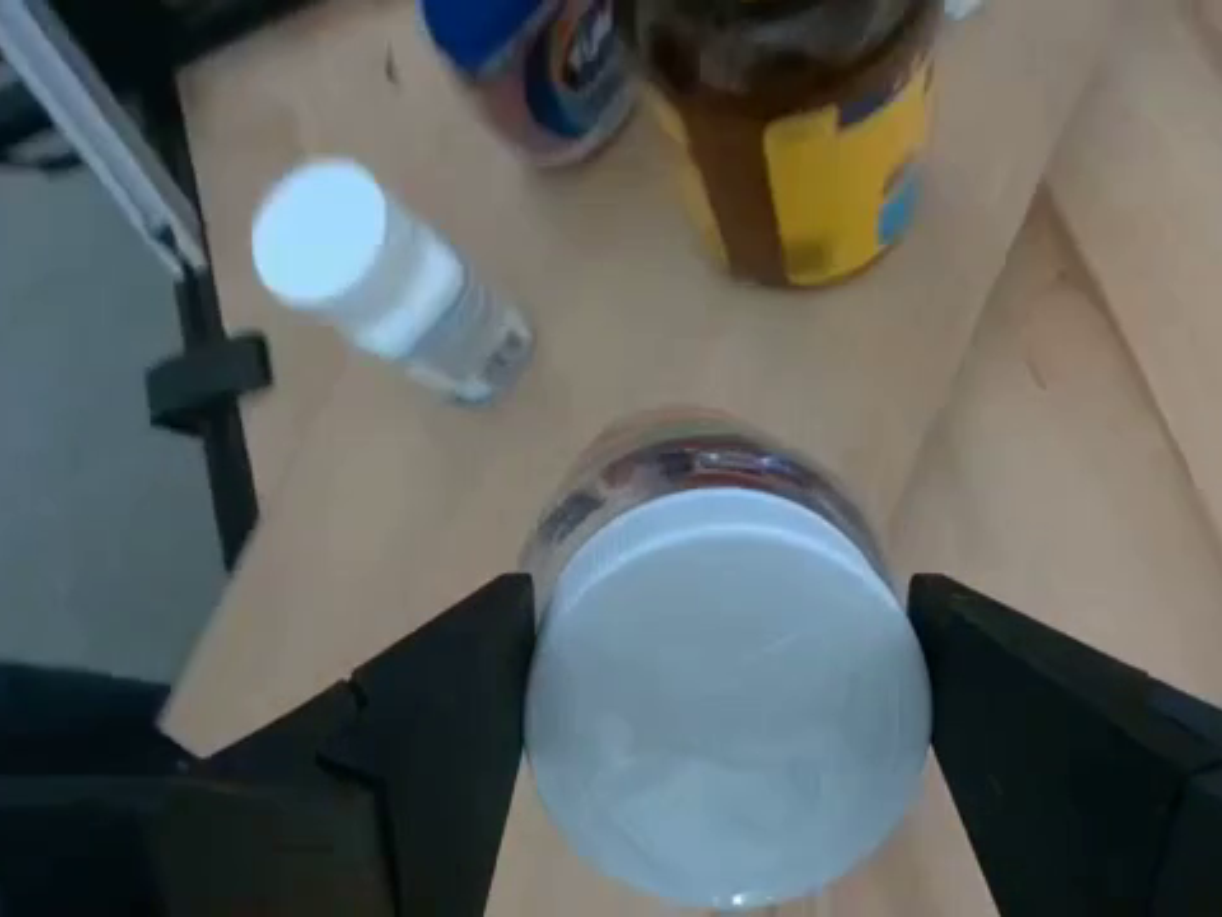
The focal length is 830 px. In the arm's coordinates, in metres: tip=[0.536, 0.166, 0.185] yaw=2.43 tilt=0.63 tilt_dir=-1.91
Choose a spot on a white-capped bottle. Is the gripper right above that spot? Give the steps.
White-capped bottle: pixel (724, 648)
Where the gripper would land: (734, 603)
Error right in the image ≈ 0.001 m
Error up in the image ≈ -0.006 m
Image right, in the arm's axes = (cos(yaw), sin(yaw)) = (cos(2.43), sin(2.43)) = (-0.757, 0.653)
Image up, in the arm's axes = (-sin(yaw), cos(yaw)) = (-0.653, -0.757)
Move = error right × image right + error up × image up = 0.001 × (-0.757, 0.653) + (-0.006) × (-0.653, -0.757) = (0.003, 0.005) m
Target = tip + move = (0.536, 0.166) + (0.003, 0.005) = (0.539, 0.171) m
Length of the move = √(0.003² + 0.005²) = 0.006 m
Lined up (within 0.02 m)? 0.006 < 0.02, so yes
